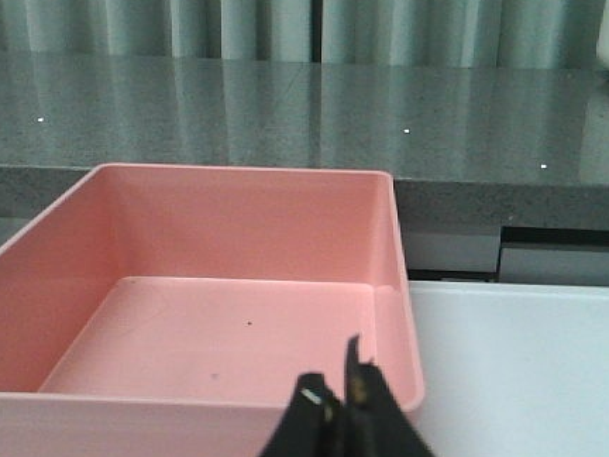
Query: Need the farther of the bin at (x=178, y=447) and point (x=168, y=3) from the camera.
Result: point (x=168, y=3)
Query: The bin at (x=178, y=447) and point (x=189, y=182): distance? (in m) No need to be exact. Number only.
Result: 0.30
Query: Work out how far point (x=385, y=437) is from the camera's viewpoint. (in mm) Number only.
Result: 88
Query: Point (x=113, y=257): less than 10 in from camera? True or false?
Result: False.
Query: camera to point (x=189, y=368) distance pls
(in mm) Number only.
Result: 475
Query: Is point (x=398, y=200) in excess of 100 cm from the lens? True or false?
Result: False.
